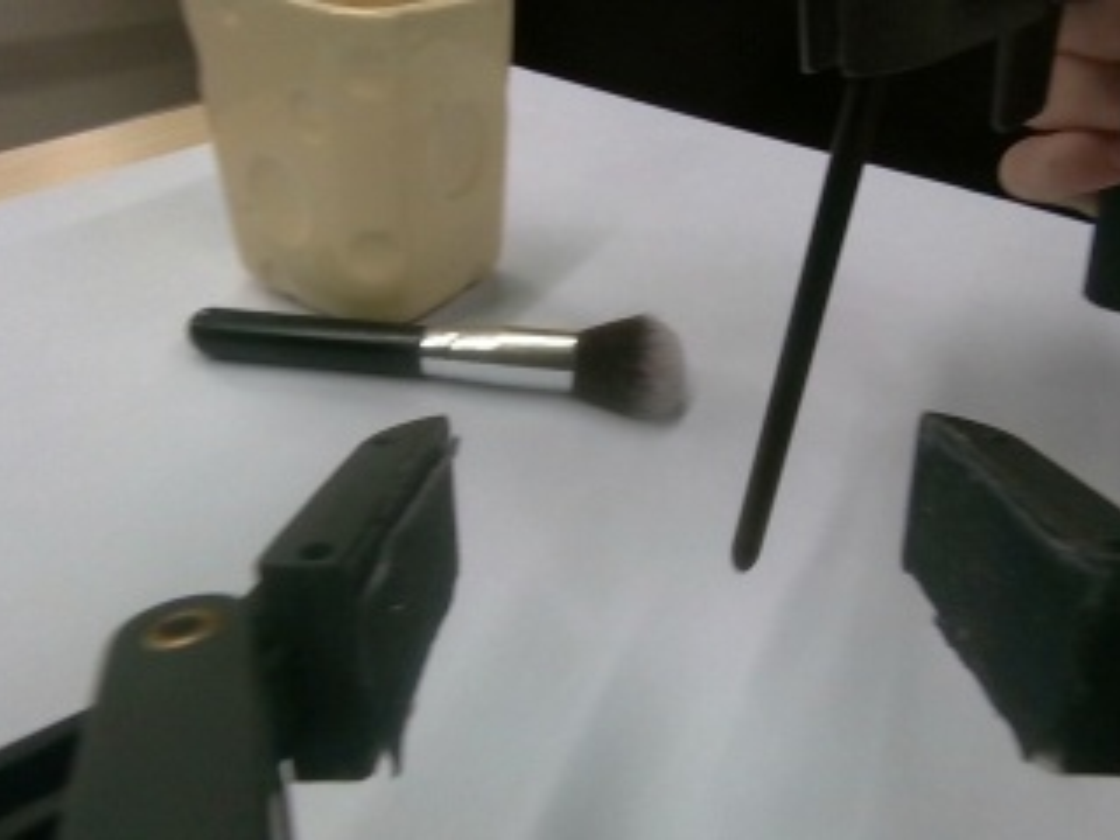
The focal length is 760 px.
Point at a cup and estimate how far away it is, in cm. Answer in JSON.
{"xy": [355, 85], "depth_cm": 21.8}
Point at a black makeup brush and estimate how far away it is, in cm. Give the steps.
Position in the image: (610, 362)
Edges: (221, 360), (680, 368)
Span in pixels = sqrt((680 - 221)^2 + (368 - 360)^2) = 459 px
True span: about 15.2 cm
Distance = focal length * true span / span in pixels = 760 * 15.2 / 459 = 25.2 cm
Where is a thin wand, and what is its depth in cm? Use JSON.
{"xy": [862, 89], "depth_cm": 11.2}
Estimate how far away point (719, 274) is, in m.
0.348
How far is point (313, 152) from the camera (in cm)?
23.3
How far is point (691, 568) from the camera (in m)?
0.210
